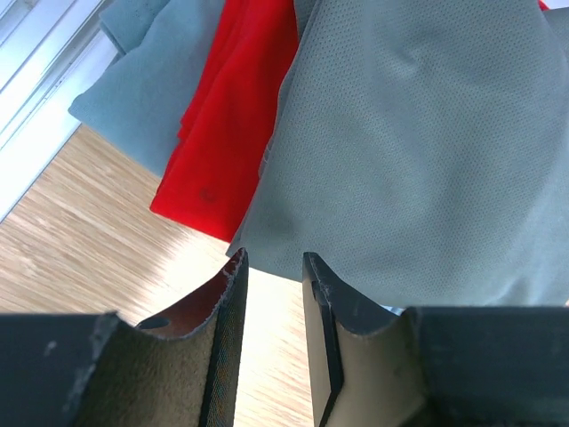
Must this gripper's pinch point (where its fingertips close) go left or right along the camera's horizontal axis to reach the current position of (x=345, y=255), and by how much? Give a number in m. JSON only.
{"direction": "right", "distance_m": 0.032}

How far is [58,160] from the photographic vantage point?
190mm

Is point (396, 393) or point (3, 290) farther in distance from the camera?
point (3, 290)

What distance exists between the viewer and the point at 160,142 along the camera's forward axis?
178 mm

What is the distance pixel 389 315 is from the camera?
0.266 feet

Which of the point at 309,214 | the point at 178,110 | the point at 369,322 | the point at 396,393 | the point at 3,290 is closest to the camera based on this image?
the point at 396,393

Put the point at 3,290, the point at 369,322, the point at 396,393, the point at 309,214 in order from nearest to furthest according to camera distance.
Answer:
the point at 396,393
the point at 369,322
the point at 309,214
the point at 3,290

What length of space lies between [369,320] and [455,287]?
0.377 ft

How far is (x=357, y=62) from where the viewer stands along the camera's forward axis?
13.4 centimetres

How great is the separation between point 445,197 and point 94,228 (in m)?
0.192

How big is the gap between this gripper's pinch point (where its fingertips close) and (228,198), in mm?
42

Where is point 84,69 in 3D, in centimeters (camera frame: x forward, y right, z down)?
(19.0, -11.1, -8.0)

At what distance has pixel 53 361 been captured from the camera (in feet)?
0.102

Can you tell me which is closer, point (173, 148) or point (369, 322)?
point (369, 322)

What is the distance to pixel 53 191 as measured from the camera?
0.634ft

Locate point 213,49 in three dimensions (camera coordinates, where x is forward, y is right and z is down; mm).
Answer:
(176, -36, -84)

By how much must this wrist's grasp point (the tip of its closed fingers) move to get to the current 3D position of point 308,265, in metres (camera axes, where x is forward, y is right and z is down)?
(-0.023, 0.012, 0.000)

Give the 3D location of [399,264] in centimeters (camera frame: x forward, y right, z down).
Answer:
(16.8, 5.5, 2.4)

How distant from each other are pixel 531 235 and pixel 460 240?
1.40 inches

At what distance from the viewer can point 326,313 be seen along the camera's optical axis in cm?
8.3

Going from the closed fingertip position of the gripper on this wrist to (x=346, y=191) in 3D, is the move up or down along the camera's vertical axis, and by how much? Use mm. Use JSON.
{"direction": "up", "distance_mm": 29}

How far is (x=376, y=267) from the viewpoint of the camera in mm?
168

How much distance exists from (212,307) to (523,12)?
0.160 m

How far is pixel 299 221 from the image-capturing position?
0.158 meters

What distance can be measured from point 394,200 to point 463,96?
5.1 centimetres

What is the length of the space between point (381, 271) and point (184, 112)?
127 millimetres

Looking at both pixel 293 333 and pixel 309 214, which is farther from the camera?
pixel 293 333
